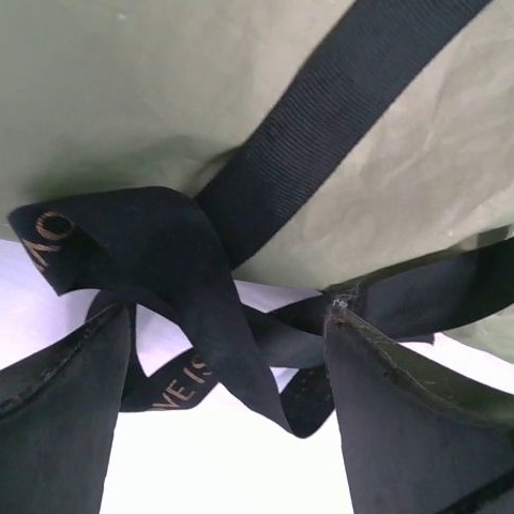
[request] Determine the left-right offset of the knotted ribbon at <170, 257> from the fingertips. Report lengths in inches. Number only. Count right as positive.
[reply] -0.6
